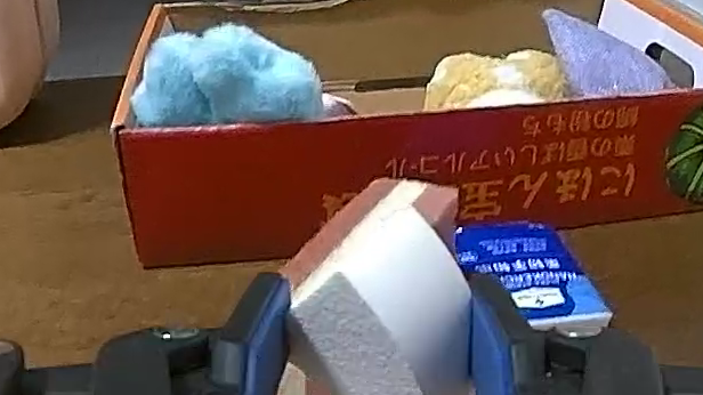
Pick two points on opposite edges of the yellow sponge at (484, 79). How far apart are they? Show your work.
Actual size ≈ 7.8 cm
Opposite edges: (427, 83), (563, 74)
Apparent size = √((563 − 427)² + (83 − 74)²) = 136 px
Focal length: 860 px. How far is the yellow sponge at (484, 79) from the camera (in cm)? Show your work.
Distance from the camera = focal length × actual size ÷ apparent size = 860 × 7.8 ÷ 136 = 49.3 cm
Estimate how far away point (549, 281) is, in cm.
32.0
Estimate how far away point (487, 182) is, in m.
0.39
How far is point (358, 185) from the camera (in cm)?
37.9
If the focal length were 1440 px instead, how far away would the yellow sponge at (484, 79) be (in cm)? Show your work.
Distance from the camera = focal length × actual size ÷ apparent size = 1440 × 7.8 ÷ 136 = 82.6 cm
